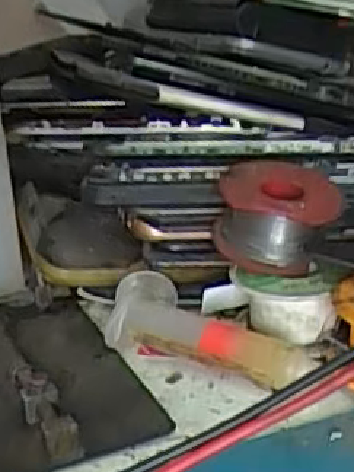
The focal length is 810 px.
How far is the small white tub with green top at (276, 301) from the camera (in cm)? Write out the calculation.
Endpoints: (233, 283), (331, 284)
Actual span ≈ 3.9 cm
Span in the image = √((331 − 233)² + (284 − 283)²) = 98 px
Depth = focal length × actual span / span in the image = 810 × 3.9 / 98 = 32.2 cm
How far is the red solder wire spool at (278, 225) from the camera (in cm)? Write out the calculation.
Endpoints: (217, 218), (338, 218)
Actual span ≈ 5.2 cm
Span in the image = 338 − 217 = 121 px
Depth = focal length × actual span / span in the image = 810 × 5.2 / 121 = 34.8 cm
